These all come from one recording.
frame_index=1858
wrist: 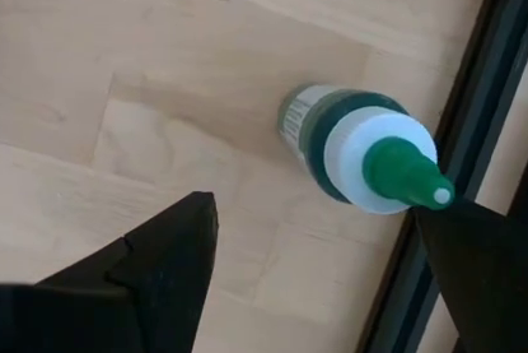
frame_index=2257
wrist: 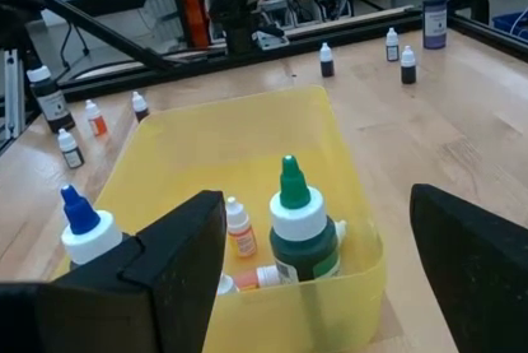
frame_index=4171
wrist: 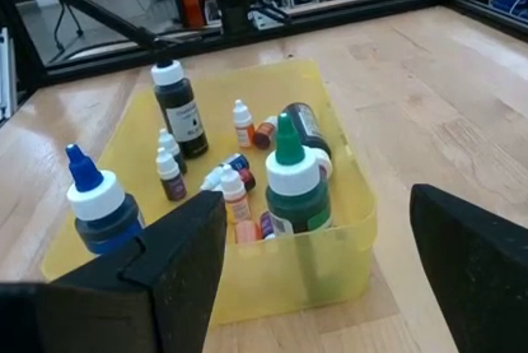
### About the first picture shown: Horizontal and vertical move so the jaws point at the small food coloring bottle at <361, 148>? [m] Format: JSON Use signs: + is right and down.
{"right_m": 0.011, "down_m": -0.013}

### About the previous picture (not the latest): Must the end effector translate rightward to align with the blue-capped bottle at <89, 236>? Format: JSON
{"value": false}

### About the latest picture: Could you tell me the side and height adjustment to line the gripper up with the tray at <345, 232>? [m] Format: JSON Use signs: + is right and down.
{"right_m": 0.021, "down_m": 0.062}

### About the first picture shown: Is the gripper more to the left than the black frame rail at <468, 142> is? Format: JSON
{"value": true}

